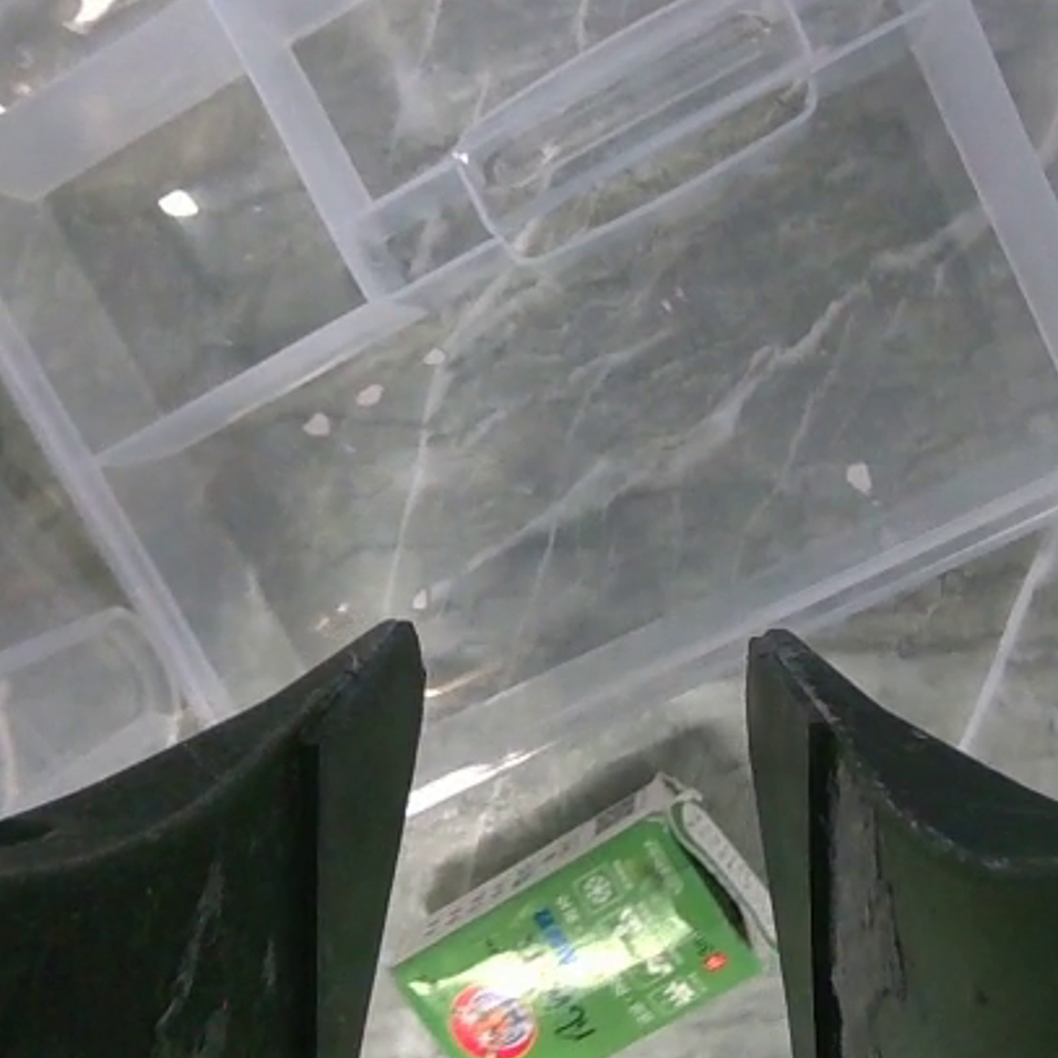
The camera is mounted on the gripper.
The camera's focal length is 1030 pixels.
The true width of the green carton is 3.4 cm.
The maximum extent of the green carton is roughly 6.0 cm.
